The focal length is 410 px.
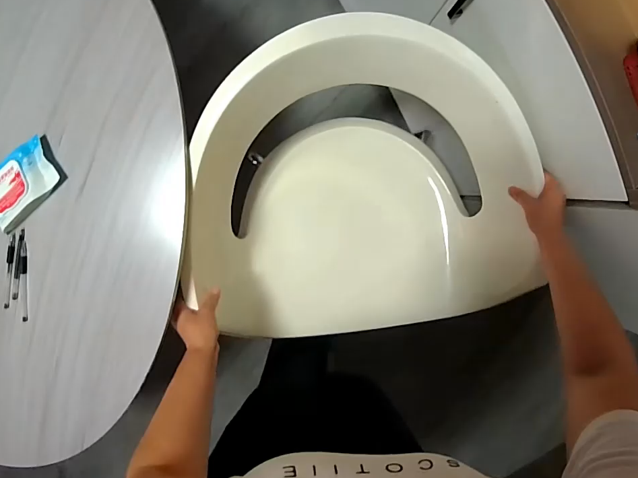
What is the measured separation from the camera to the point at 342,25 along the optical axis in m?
0.543

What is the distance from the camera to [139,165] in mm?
534

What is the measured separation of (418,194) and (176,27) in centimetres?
102.9

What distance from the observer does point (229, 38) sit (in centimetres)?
126.1

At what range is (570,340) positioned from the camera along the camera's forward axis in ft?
1.334

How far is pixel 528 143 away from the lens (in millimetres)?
548

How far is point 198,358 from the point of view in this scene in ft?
1.802

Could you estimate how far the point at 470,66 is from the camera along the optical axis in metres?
0.536

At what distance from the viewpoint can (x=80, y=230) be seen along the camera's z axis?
0.541 meters

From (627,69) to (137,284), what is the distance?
72.2 centimetres

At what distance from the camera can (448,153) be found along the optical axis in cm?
102.8

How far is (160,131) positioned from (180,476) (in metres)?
0.442

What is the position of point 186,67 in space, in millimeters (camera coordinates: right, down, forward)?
(-449, -580, 1267)

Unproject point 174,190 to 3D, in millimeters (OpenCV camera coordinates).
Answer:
(-199, -65, 542)

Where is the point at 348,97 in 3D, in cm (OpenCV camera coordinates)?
(9.7, -44.6, 125.1)

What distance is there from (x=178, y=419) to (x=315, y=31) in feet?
1.782

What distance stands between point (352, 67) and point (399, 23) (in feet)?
0.330

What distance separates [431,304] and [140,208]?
1.861 ft
